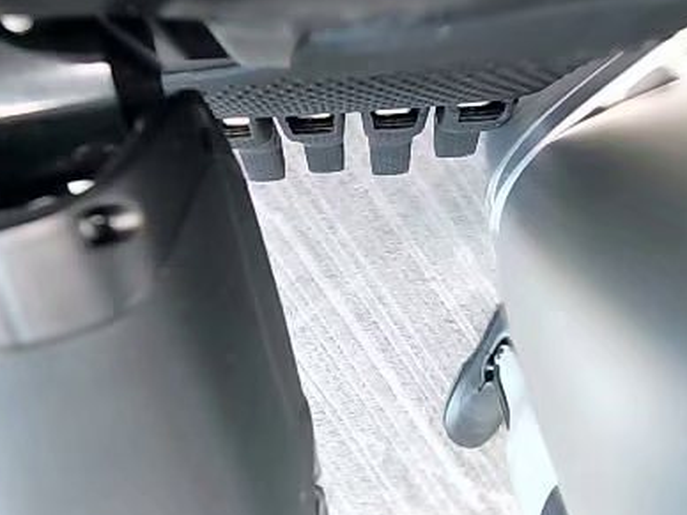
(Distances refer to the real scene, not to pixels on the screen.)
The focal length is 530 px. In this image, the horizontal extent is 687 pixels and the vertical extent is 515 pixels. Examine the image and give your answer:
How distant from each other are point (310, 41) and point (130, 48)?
0.061 ft

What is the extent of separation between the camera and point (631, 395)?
10.1 cm

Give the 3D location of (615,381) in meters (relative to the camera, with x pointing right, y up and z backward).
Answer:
(0.052, -0.024, -0.104)

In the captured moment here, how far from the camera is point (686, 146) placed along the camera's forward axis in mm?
125

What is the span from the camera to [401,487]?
0.638 m

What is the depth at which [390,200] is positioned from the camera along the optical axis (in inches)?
21.10

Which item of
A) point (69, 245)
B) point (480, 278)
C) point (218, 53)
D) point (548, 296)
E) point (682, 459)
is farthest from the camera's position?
point (480, 278)

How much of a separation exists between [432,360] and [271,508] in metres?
0.547

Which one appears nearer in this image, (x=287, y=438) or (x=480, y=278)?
(x=287, y=438)

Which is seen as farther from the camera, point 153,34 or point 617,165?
point 617,165

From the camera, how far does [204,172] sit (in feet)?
0.190

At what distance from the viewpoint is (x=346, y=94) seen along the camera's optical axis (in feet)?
0.299

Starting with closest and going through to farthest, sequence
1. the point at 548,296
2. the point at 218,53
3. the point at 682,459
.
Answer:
the point at 218,53 → the point at 682,459 → the point at 548,296

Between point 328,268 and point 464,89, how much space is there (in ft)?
1.537

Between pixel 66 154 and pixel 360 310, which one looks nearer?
pixel 66 154

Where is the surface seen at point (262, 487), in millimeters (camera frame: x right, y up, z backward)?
(-10, -27, -65)

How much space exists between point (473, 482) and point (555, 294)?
0.583 metres

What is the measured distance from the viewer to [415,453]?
0.627 meters

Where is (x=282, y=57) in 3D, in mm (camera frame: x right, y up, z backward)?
(-7, 23, -62)

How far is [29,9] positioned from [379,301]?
538 mm

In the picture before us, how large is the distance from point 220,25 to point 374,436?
61.5cm

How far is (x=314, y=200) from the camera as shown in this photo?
53.3cm

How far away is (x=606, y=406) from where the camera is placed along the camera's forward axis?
10.4cm
